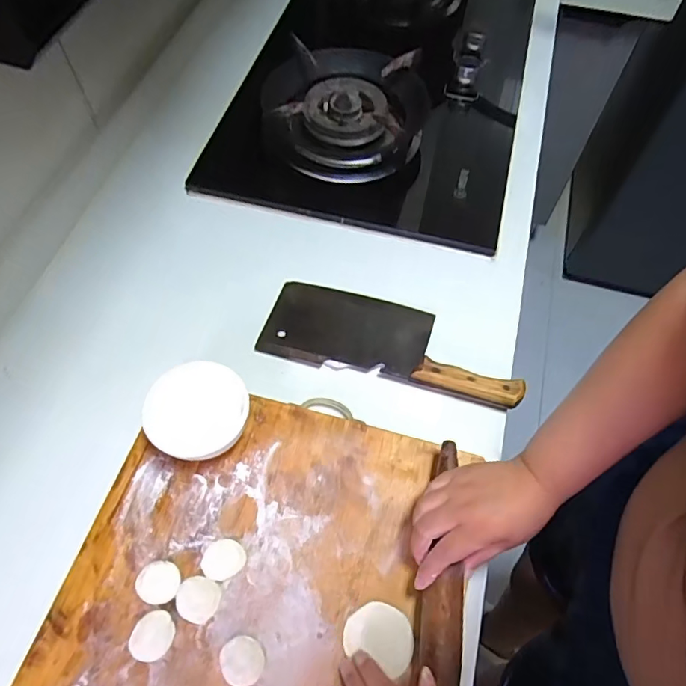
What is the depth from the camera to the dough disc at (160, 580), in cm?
45.0
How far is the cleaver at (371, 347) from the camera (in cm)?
59.7
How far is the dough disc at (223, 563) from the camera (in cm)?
46.2
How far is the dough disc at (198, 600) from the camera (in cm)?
44.3
